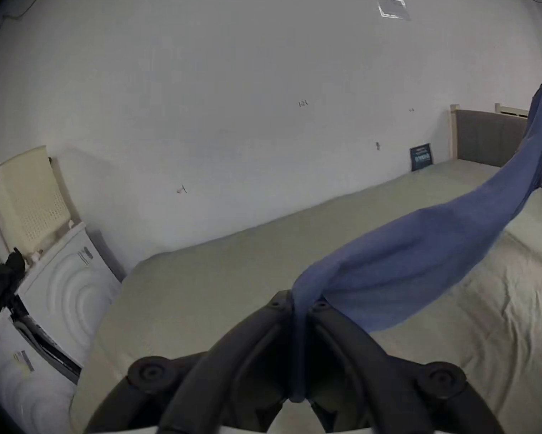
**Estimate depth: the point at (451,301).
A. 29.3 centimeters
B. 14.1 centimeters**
A

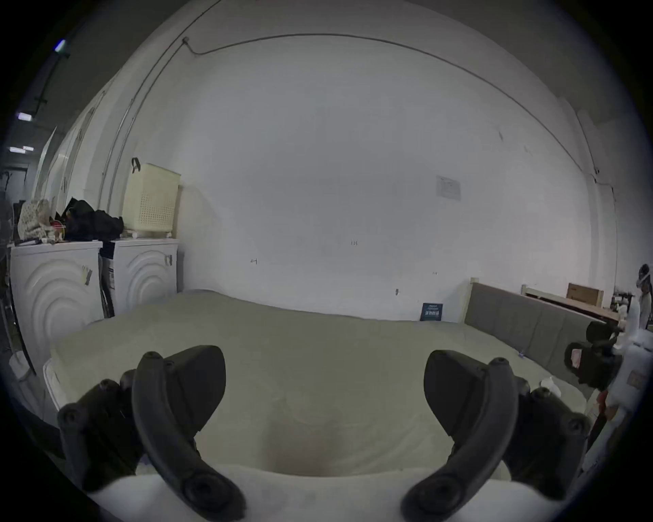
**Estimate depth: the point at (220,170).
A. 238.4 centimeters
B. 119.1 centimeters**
B

